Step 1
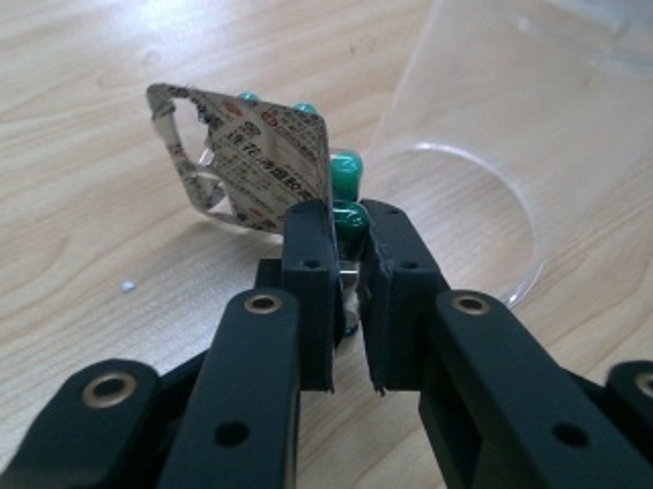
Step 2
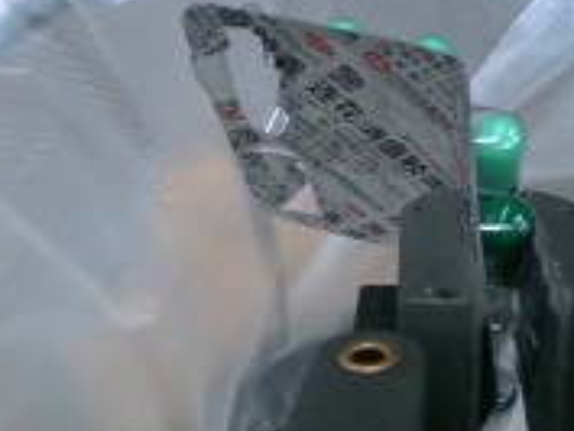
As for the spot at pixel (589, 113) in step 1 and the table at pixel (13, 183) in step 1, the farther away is the spot at pixel (589, 113) in step 1.
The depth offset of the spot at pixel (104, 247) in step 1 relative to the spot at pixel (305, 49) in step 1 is -47 millimeters.
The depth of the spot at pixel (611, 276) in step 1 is 151 millimeters.
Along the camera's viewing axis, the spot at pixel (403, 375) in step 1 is 87 millimeters out.
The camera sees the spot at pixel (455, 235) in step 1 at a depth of 153 millimeters.
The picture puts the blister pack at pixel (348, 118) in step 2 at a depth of 115 millimeters.
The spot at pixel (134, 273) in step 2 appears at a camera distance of 273 millimeters.
